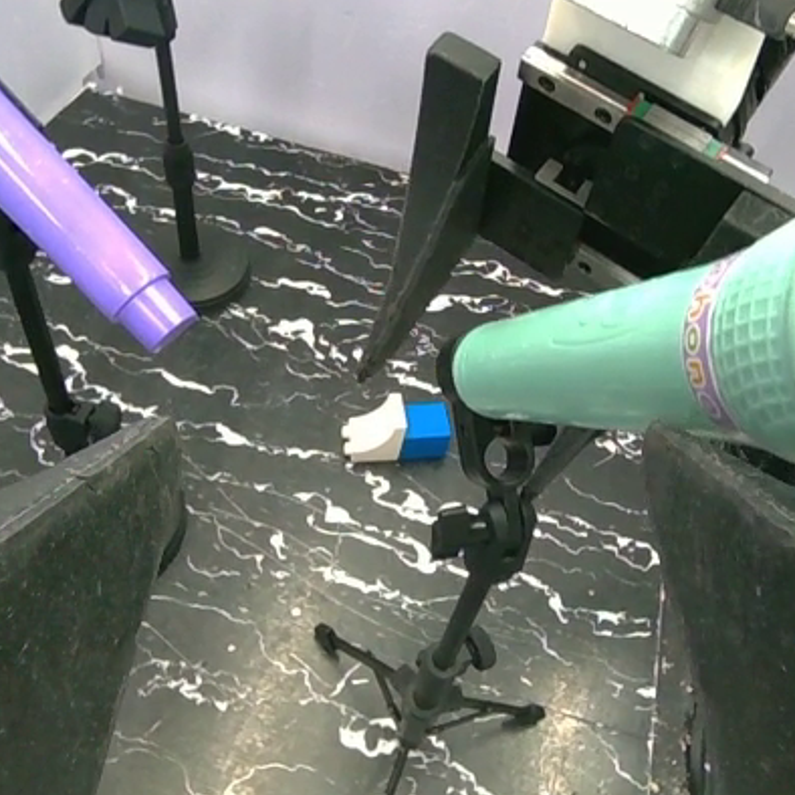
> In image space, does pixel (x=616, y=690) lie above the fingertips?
no
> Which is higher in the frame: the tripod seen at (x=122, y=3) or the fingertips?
the tripod seen at (x=122, y=3)
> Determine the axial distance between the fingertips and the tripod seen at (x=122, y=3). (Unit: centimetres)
39.2 centimetres
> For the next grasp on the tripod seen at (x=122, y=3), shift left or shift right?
left
